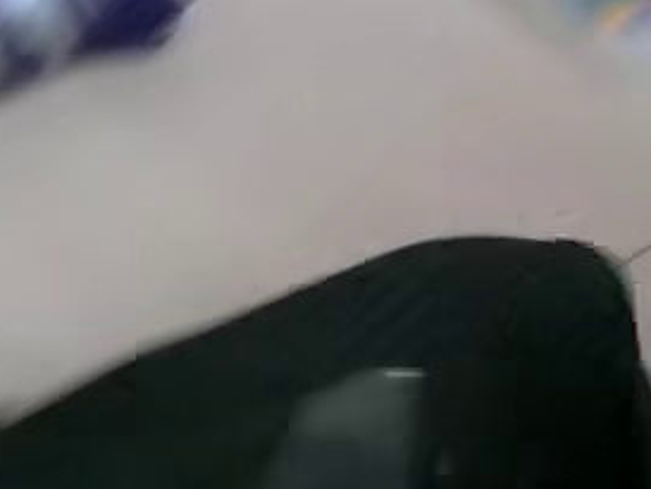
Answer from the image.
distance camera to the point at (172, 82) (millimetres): 331
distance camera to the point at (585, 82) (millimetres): 358
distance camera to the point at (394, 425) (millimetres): 83
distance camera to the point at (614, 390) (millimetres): 97
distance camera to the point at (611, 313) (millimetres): 105
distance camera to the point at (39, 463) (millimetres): 155
